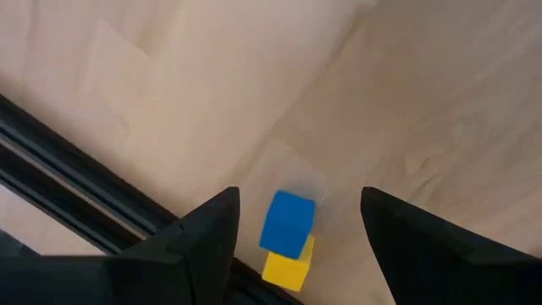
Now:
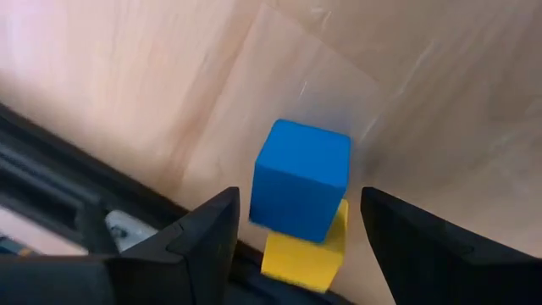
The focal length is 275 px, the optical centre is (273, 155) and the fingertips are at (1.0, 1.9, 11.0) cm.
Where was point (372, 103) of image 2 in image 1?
[325, 186]
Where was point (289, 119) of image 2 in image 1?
[283, 190]
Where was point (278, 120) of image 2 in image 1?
[278, 190]
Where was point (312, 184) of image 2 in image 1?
[293, 225]
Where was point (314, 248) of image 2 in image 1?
[293, 262]
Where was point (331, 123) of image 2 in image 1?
[305, 194]
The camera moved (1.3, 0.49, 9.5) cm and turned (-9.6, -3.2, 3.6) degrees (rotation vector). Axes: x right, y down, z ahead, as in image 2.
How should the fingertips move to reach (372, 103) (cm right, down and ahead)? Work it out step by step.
Same point in image 1: (325, 186)
Lens distortion: small
With the camera's turn undone = (325, 186) rotated by (9.6, 3.2, -3.6) degrees = (341, 136)
Shift in y = 136 - 103 = 33 px
Pixels from centre = 136 - 155 = -19 px
Depth = (focal length · move down - pixels from centre · move ahead) / shift = (275 · 0.49 - (-19) · 9.5) / 33 = (134.75 - (-180.5)) / 33 = 315.25 / 33 = 9.6 cm
Right of the camera = (x - centre x) · depth / focal length = (372 - 273) · 9.6 / 275 = 3.5 cm
Down from the camera = (y - centre y) · depth / focal length = (103 - 155) · 9.6 / 275 = -1.8 cm
From the fingertips = (right, down, depth) - fingertips = (3.5, -1.8, 9.6) - (1.0, 1.9, 11.0) = (2.5, -3.7, -1.4) cm
Would the fingertips close on that exact spot? no
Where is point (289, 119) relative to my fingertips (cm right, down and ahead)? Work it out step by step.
Same point in image 1: (283, 190)
Lens distortion: small
With the camera's turn undone = (283, 190) rotated by (9.6, 3.2, -3.6) degrees = (299, 143)
Shift in y = 143 - 119 = 24 px
Pixels from centre = 143 - 155 = -12 px
Depth = (focal length · move down - pixels from centre · move ahead) / shift = (275 · 0.49 - (-12) · 9.5) / 24 = (134.75 - (-114)) / 24 = 248.75 / 24 = 10.4 cm
Right of the camera = (x - centre x) · depth / focal length = (289 - 273) · 10.4 / 275 = 0.6 cm
Down from the camera = (y - centre y) · depth / focal length = (119 - 155) · 10.4 / 275 = -1.4 cm
From the fingertips = (right, down, depth) - fingertips = (0.6, -1.4, 10.4) - (1.0, 1.9, 11.0) = (-0.4, -3.3, -0.6) cm
Would the fingertips close on that exact spot? no
